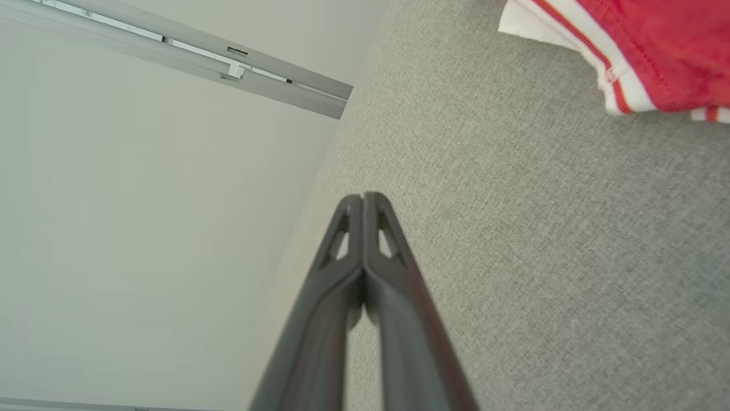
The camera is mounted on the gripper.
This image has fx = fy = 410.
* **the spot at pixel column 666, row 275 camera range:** 14.4 cm
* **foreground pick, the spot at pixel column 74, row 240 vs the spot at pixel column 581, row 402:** the spot at pixel column 581, row 402
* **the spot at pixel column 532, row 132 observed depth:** 20.6 cm
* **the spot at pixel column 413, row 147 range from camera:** 30.7 cm
